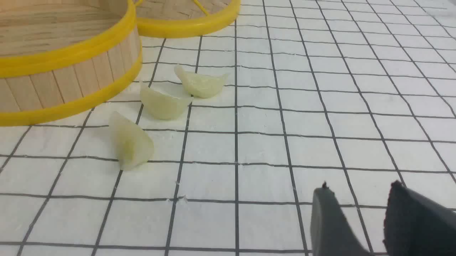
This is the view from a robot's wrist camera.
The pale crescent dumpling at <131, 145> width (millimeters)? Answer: Looks like 33 mm.
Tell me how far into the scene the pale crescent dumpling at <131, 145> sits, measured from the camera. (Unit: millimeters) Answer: I'd say 270 mm.
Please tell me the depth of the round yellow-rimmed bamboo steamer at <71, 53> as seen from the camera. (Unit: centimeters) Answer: About 28.8 cm.
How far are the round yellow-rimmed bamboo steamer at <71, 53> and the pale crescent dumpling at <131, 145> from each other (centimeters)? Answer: Approximately 10.2 cm.
